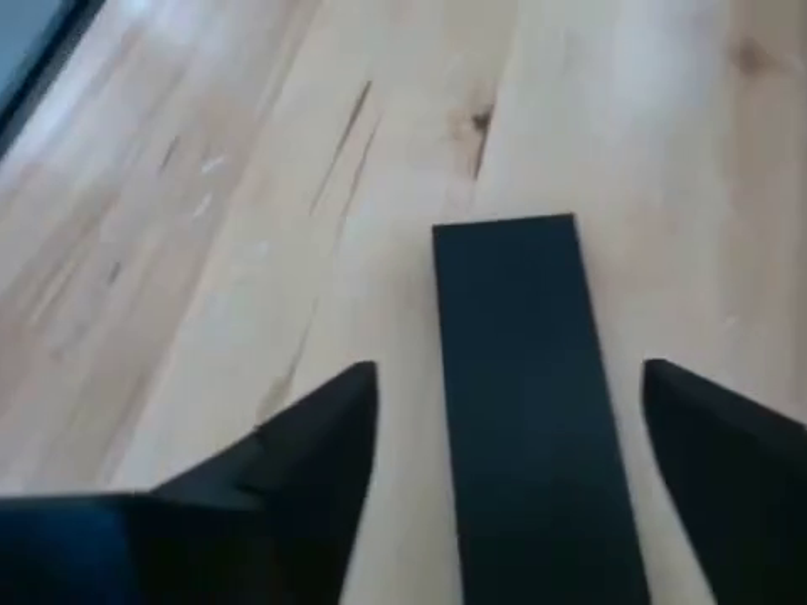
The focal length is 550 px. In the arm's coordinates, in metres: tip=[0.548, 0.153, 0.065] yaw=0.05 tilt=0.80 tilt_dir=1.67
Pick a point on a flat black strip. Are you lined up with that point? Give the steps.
Flat black strip: pixel (511, 387)
Going straight down, the gripper lands at: (514, 441)
Error right in the picture ≈ 0.000 m
Error up in the picture ≈ 0.016 m
Picture right, in the arm's axes = (cos(yaw), sin(yaw)) = (cos(0.05), sin(0.05)) = (0.999, 0.050)
Picture up, in the arm's axes = (-sin(yaw), cos(yaw)) = (-0.050, 0.999)
Move = error right × picture right + error up × picture up = 0.000 × (0.999, 0.050) + 0.016 × (-0.050, 0.999) = (-0.001, 0.016) m
New position = tip + move = (0.548, 0.153) + (-0.001, 0.016) = (0.547, 0.169) m
Distance to move = √((-0.001)² + 0.016²) = 0.016 m
Lined up (within 0.02 m)? 0.016 < 0.02, so yes
